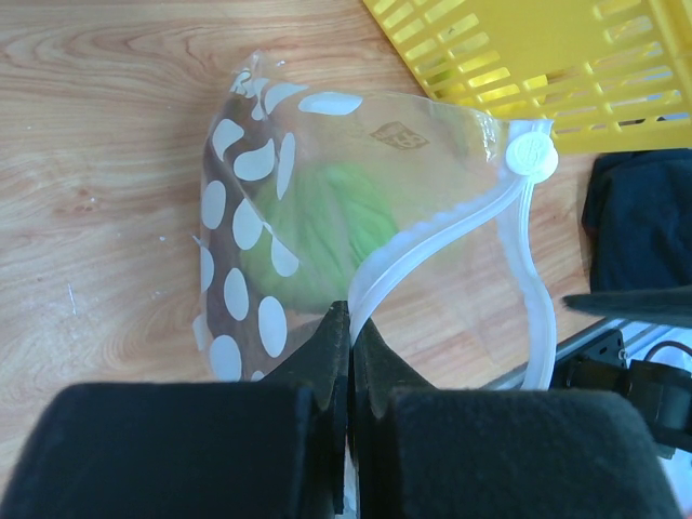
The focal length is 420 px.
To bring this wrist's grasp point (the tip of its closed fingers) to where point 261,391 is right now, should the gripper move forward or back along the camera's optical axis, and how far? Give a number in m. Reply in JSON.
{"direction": "back", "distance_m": 0.115}

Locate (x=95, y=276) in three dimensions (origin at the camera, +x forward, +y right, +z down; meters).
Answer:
(0.290, -0.178, 0.009)

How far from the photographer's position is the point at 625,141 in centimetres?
28.3

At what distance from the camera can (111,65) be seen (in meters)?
0.29

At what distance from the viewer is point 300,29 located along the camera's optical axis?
350mm

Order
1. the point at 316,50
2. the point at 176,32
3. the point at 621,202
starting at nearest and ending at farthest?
the point at 176,32 → the point at 316,50 → the point at 621,202

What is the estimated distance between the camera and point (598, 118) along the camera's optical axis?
28.4 centimetres

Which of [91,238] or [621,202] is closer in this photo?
[91,238]

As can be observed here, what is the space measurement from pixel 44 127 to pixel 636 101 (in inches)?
14.91

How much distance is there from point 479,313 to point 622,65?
26.7 cm

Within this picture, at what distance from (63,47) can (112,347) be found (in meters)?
0.20

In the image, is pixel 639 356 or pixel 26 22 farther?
pixel 639 356

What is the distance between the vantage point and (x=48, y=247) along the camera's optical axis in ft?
0.91

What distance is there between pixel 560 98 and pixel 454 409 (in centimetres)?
32.3

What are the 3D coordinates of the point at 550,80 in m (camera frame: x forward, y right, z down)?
(0.290, 0.137, -0.127)

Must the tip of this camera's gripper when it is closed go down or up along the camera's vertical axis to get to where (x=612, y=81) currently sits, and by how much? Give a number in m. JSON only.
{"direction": "up", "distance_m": 0.131}

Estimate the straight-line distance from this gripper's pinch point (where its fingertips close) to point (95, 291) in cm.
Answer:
22.7

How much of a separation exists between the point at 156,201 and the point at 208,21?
0.14 meters

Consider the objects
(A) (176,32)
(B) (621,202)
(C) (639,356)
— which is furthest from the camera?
(C) (639,356)

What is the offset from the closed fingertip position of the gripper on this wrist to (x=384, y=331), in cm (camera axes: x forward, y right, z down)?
(24.8, 3.1, 4.5)

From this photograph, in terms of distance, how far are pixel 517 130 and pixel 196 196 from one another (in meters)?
0.25

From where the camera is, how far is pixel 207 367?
325 mm

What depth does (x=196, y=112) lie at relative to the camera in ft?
1.04

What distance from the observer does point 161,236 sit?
1.012 ft

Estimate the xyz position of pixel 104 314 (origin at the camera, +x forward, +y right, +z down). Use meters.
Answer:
(0.293, -0.174, 0.036)

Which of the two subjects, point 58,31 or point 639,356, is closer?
point 58,31

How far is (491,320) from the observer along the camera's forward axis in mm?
460
